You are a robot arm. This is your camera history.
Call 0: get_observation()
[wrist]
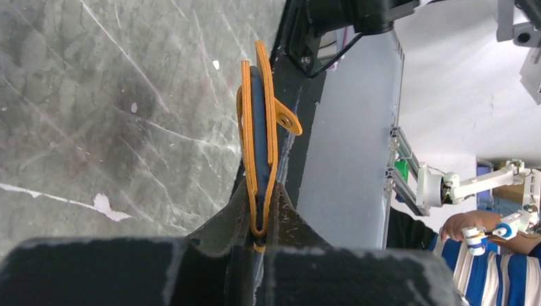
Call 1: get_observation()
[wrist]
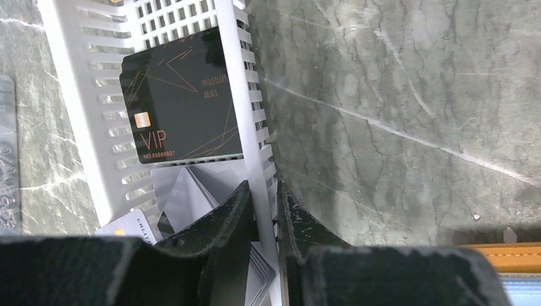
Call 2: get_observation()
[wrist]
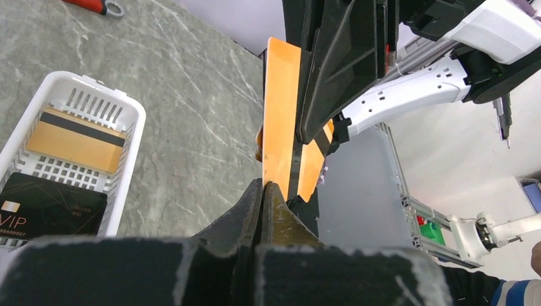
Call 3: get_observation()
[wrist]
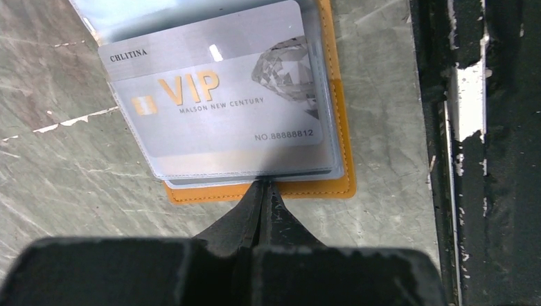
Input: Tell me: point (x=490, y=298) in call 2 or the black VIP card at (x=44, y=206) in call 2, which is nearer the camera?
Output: black VIP card at (x=44, y=206) in call 2
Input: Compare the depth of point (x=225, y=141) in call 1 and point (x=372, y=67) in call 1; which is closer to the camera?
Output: point (x=372, y=67) in call 1
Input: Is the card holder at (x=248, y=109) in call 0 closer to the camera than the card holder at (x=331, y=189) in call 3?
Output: Yes.
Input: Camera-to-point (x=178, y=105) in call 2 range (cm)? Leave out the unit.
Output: 47.5
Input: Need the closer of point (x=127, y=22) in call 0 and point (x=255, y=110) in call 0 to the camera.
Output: point (x=255, y=110) in call 0
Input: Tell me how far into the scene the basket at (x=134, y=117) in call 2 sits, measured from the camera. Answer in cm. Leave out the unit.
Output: 37.6
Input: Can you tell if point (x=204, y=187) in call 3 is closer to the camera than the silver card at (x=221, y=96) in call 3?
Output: No.
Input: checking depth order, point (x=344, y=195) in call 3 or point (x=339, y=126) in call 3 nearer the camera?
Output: point (x=339, y=126) in call 3
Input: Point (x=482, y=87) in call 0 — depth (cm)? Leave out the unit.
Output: 127.4
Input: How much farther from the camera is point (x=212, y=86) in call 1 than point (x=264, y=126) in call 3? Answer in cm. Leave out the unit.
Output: 3.6
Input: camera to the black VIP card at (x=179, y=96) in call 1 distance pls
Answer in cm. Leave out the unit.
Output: 16.7
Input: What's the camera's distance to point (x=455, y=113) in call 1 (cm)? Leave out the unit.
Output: 12.8
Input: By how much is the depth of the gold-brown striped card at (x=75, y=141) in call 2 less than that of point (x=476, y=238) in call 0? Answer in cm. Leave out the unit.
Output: 58.1
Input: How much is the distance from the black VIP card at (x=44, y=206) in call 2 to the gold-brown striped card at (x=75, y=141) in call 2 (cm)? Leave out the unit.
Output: 8.0
